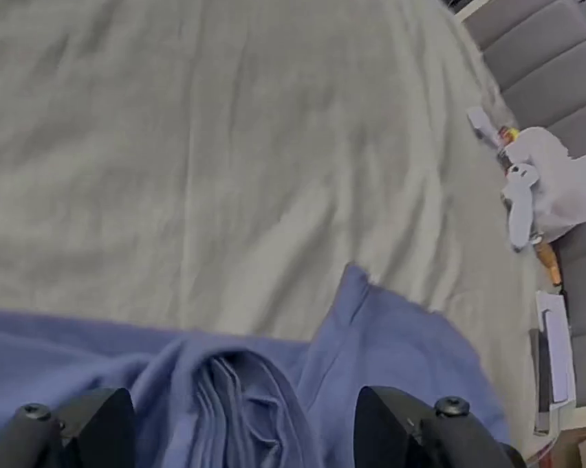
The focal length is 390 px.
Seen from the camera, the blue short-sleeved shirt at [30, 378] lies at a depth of 13.4 centimetres.
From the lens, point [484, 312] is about 43.2 centimetres away.
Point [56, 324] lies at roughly 14.5 centimetres from the camera.
